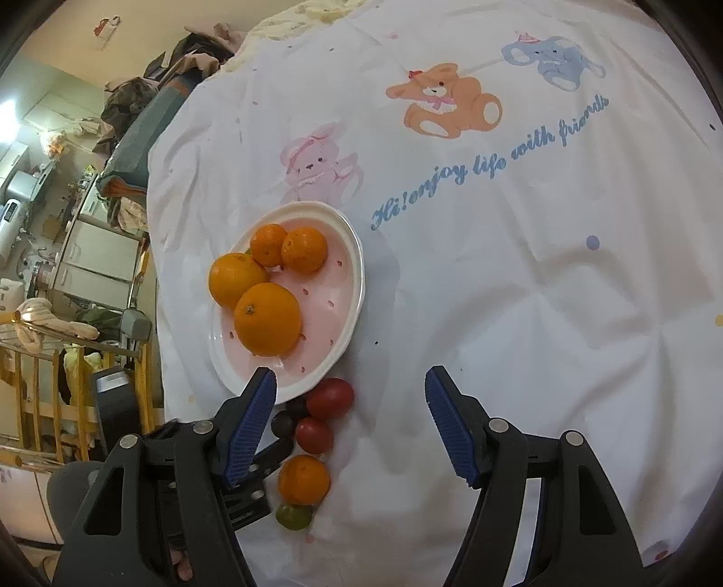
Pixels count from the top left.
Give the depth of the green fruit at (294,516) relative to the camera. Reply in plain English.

About 175 millimetres.

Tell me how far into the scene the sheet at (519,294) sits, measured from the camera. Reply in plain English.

About 163 millimetres.

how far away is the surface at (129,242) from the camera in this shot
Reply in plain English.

Estimated at 2038 millimetres.

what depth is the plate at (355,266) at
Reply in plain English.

The depth is 216 millimetres.

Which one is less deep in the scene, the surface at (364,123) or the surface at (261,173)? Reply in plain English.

Pretty sure it's the surface at (364,123).

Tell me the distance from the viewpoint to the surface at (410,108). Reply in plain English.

Estimated at 233 millimetres.

